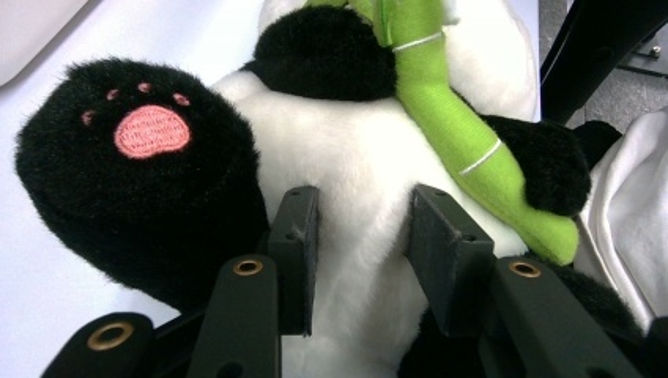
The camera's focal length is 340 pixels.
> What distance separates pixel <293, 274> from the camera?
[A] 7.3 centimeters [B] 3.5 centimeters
[A]
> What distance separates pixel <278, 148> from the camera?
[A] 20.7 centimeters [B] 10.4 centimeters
[B]
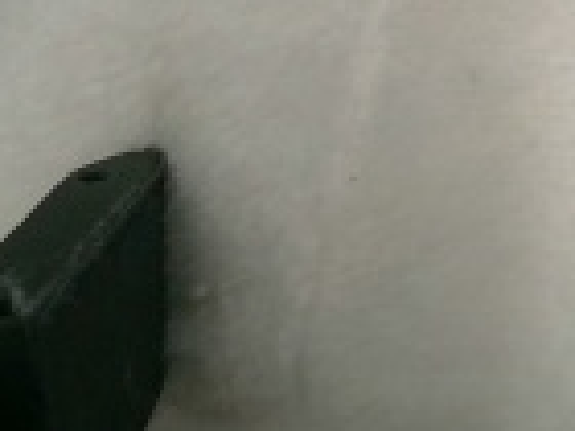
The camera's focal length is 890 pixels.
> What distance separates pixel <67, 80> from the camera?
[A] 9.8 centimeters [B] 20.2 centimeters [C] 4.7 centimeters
[A]
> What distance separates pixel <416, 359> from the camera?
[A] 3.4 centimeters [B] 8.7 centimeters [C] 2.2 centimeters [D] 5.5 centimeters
[B]
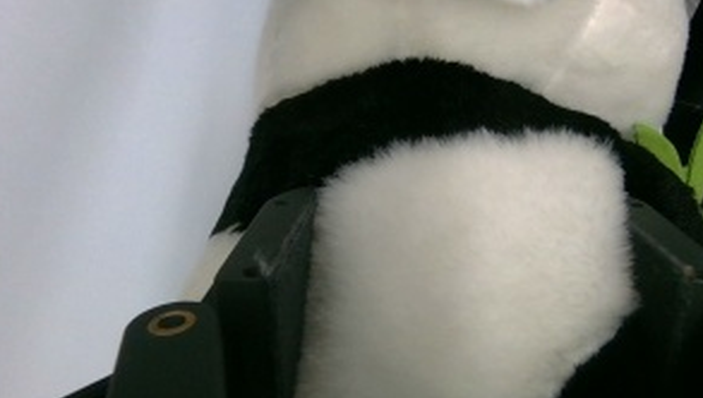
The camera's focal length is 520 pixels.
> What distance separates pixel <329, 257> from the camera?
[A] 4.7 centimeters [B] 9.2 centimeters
[B]
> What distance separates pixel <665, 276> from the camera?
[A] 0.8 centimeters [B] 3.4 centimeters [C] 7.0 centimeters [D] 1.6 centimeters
[C]
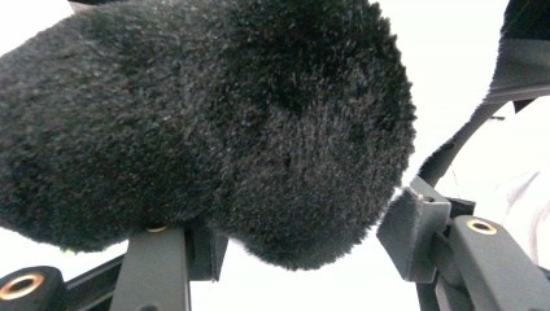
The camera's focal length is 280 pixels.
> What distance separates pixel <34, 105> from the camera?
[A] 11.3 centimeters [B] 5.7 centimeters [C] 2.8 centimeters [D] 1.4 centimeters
[B]
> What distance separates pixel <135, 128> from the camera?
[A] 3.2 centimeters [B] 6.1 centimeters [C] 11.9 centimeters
[B]
